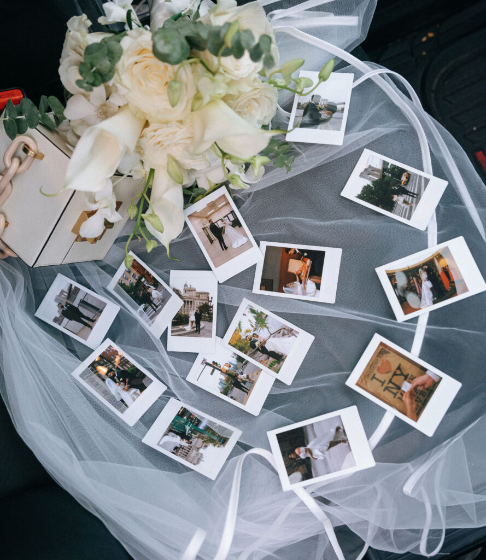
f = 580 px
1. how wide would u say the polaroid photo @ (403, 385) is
approximately 2.2 in
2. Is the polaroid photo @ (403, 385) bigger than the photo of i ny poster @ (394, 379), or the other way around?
the polaroid photo
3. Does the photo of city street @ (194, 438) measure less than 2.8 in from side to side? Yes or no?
yes
